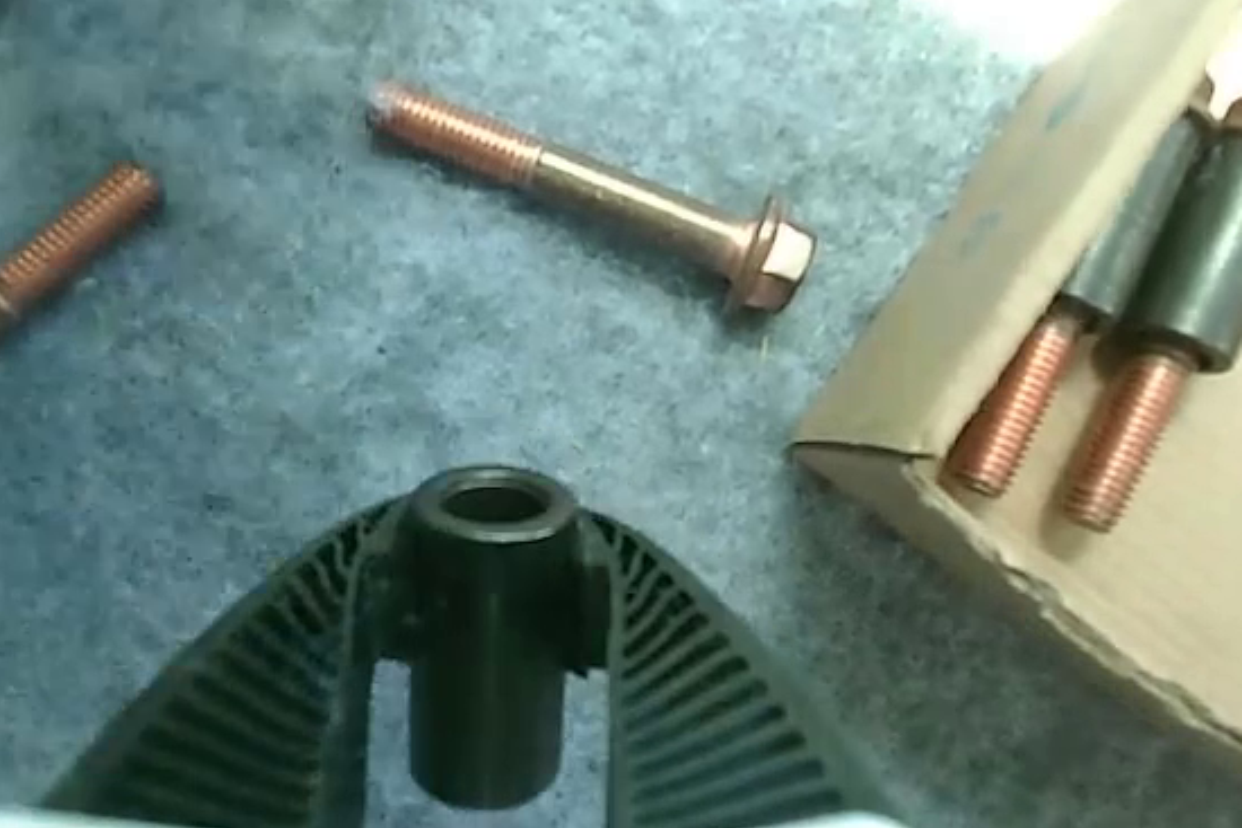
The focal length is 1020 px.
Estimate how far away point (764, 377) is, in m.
0.169
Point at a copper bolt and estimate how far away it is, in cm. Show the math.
Position in the image: (994, 443)
Endpoints: (970, 487), (1062, 303)
Size in pixels = sqrt((1062 - 970)^2 + (487 - 303)^2) = 206 px
Actual size ≈ 3.2 cm
Depth = focal length * actual size / size in pixels = 1020 * 3.2 / 206 = 15.8 cm
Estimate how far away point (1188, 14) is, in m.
0.131
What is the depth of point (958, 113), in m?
0.176
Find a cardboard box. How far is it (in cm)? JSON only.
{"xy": [1143, 599], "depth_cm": 16.9}
